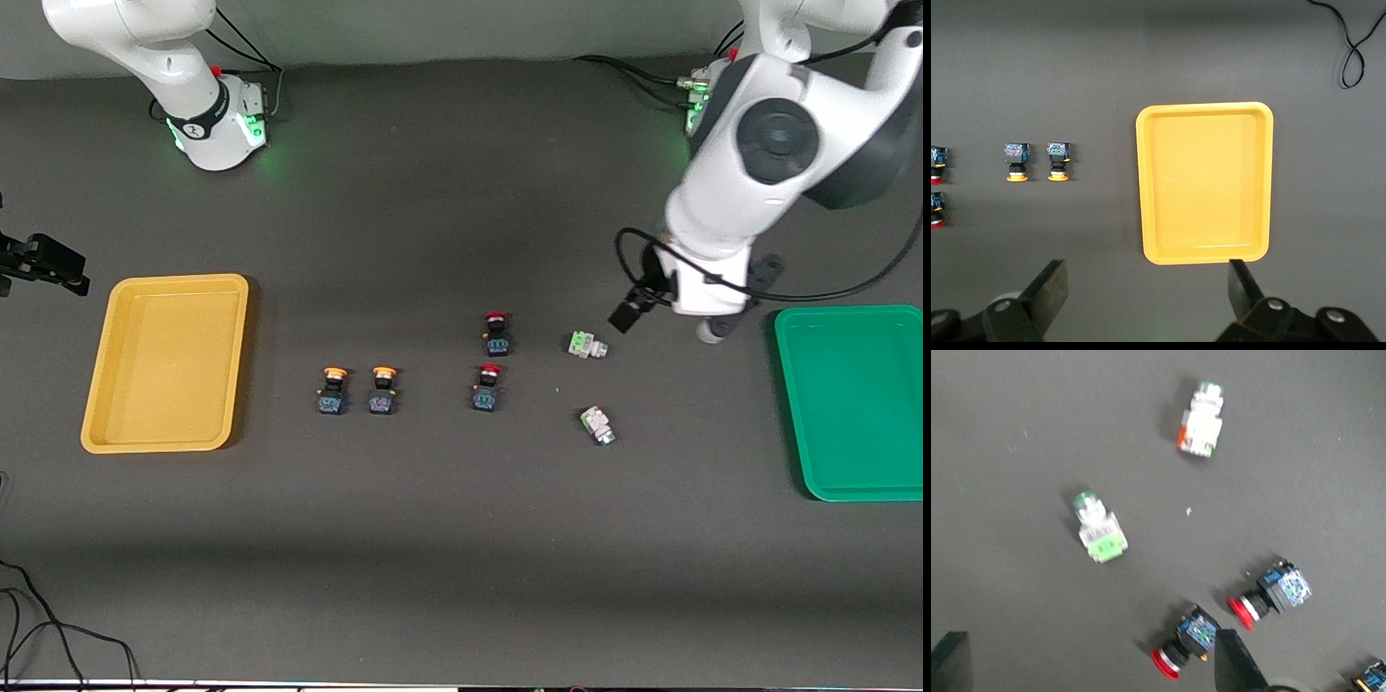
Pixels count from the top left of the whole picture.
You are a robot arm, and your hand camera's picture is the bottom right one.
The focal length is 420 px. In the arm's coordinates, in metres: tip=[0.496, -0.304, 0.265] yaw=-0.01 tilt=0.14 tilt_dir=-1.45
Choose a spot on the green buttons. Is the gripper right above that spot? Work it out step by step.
Green buttons: pixel (1098, 528)
Spot straight below the gripper: (1105, 506)
Error right in the image ≈ -0.007 m
Error up in the image ≈ -0.019 m
Image right, in the arm's axes = (cos(yaw), sin(yaw)) = (cos(-0.01), sin(-0.01)) = (1.000, -0.010)
Image up, in the arm's axes = (-sin(yaw), cos(yaw)) = (0.010, 1.000)
Move = error right * image right + error up * image up = -0.007 * (1.000, -0.010) + (-0.019) * (0.010, 1.000) = (-0.007, -0.019) m
Goal = tip + move = (0.496, -0.304) + (-0.007, -0.019) = (0.489, -0.323) m
Length of the move = sqrt((-0.007)^2 + (-0.019)^2) = 0.02025 m
Lined up (within 0.02 m)? 0.02025 >= 0.02, so no
